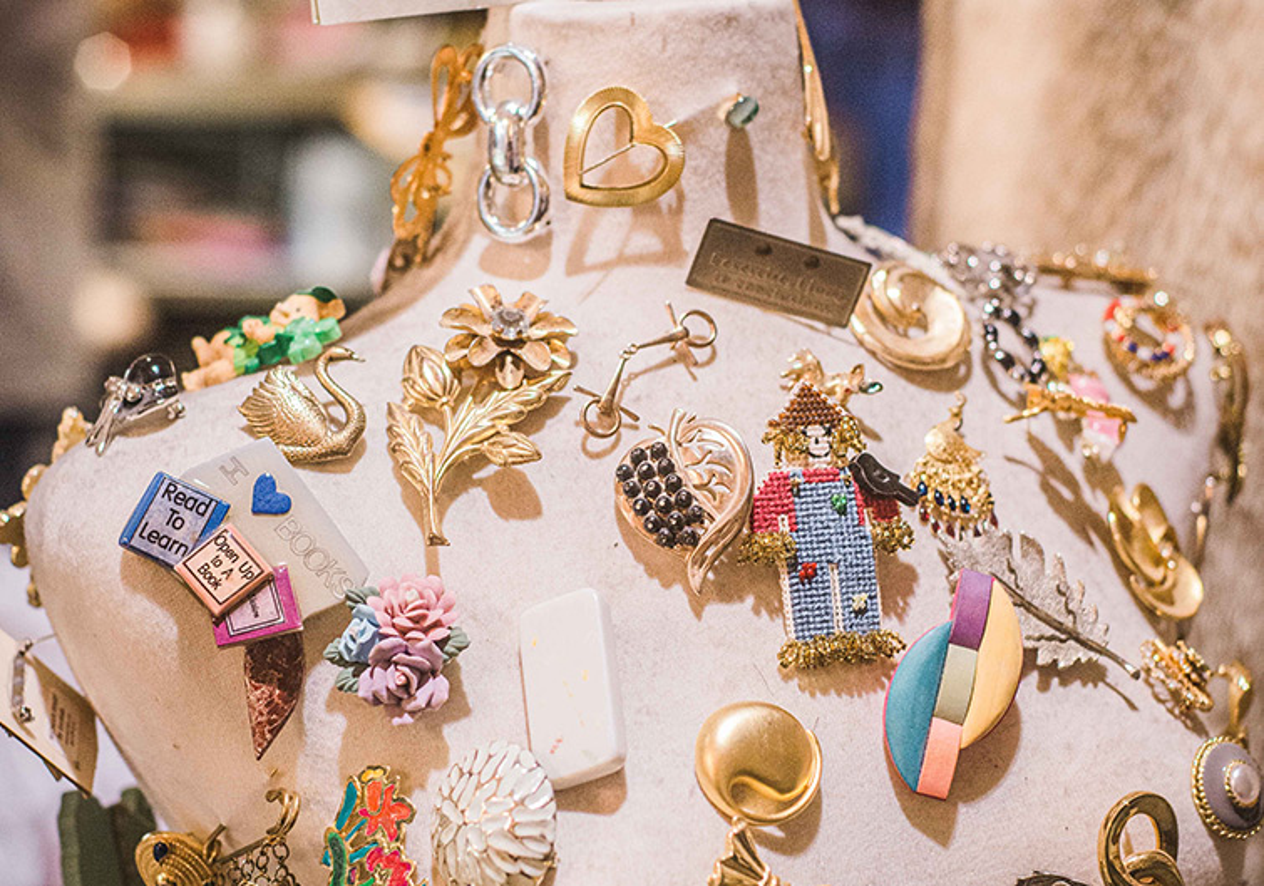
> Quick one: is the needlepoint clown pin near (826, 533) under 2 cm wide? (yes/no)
no
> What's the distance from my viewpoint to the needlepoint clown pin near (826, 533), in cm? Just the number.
44.7
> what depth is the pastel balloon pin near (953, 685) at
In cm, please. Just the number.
42.9
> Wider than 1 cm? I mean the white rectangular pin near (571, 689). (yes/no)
yes
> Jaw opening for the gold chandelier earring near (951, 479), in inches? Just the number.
0.9
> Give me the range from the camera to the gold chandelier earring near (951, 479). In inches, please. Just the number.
18.4
